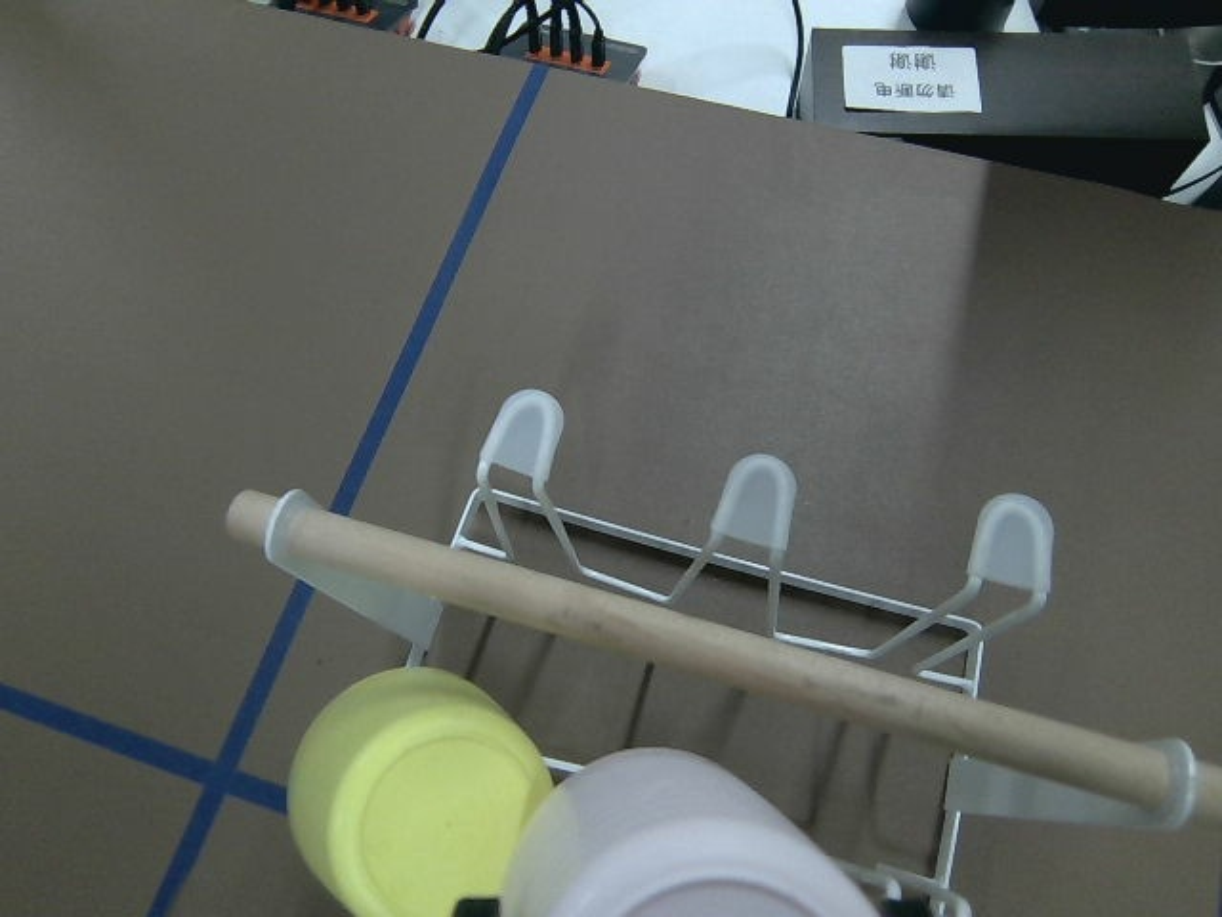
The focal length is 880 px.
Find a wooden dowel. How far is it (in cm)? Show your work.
Pixel: (726, 640)
Opposite edges: (289, 531), (1169, 782)
Size in the image = √((1169 - 289)² + (782 - 531)²) = 915 px
Actual size ≈ 21.3 cm
Depth = focal length · actual size / size in the image = 880 · 21.3 / 915 = 20.5 cm
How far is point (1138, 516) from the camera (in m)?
0.40
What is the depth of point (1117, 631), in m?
0.38
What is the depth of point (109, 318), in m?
0.45
